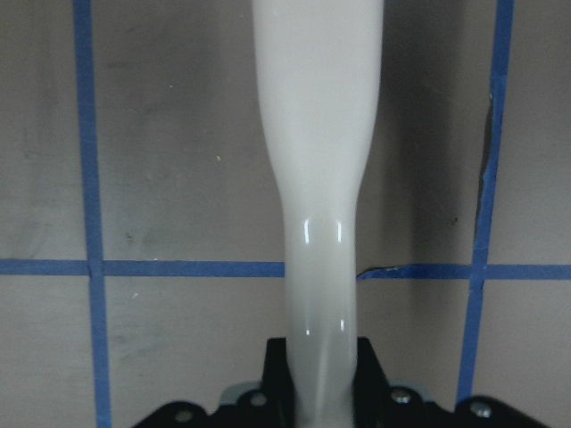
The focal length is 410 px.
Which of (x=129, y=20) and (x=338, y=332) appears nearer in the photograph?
(x=338, y=332)

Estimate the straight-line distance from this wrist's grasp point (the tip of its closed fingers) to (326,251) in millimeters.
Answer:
57

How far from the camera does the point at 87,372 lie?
266 mm

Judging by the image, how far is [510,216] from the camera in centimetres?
25.4

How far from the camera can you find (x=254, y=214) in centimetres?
25.0

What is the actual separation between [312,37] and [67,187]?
0.19m

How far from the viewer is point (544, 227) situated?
25.6 cm

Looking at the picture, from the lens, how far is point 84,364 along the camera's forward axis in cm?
26.5

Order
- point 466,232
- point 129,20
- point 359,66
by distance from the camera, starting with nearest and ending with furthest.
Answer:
point 359,66, point 129,20, point 466,232

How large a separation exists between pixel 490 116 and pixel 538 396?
7.55 inches

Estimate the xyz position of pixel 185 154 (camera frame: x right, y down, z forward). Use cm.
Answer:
(-6.2, -3.3, 24.3)

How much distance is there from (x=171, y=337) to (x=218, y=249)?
0.217 feet

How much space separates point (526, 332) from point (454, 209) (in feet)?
0.32

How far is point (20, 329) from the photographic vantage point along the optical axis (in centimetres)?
26.0

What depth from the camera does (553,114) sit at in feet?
0.80

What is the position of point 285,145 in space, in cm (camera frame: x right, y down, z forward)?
(-0.2, -2.0, 12.8)

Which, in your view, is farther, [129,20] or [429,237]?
[429,237]

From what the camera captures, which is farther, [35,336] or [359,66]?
[35,336]

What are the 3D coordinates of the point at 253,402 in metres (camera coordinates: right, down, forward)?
(-0.010, 0.052, 0.111)

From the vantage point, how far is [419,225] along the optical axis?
0.833 ft

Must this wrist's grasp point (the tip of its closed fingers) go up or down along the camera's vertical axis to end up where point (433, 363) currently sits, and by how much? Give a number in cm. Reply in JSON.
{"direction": "down", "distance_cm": 4.0}

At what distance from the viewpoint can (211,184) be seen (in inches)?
9.70

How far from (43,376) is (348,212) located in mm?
248

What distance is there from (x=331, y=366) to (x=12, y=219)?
0.22 m

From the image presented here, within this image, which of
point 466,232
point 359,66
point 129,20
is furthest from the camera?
point 466,232

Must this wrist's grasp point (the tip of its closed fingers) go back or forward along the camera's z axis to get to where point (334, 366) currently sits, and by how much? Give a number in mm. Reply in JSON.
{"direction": "back", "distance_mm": 31}

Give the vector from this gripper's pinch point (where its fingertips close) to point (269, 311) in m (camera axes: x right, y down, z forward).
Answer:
(-0.024, 0.004, 0.102)
